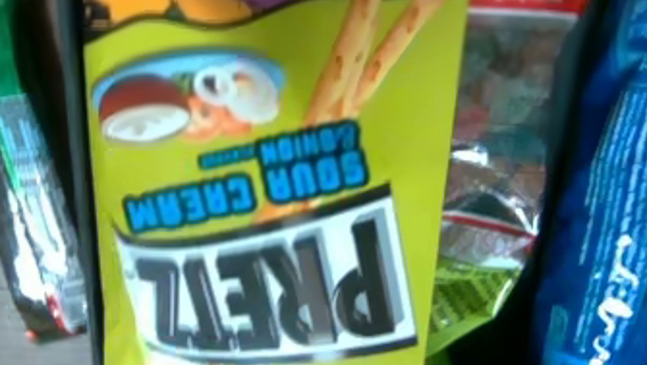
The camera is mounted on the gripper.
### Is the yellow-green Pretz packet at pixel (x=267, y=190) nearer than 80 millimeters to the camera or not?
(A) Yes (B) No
B

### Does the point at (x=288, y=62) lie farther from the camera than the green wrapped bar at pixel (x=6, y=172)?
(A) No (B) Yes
A

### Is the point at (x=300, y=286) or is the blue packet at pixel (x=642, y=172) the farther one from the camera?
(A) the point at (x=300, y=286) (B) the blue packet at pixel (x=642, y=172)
B

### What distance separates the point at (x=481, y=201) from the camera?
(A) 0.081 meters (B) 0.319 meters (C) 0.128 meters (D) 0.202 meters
D

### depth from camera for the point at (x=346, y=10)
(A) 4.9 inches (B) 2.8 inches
A

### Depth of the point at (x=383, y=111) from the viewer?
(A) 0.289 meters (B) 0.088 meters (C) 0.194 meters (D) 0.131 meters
D

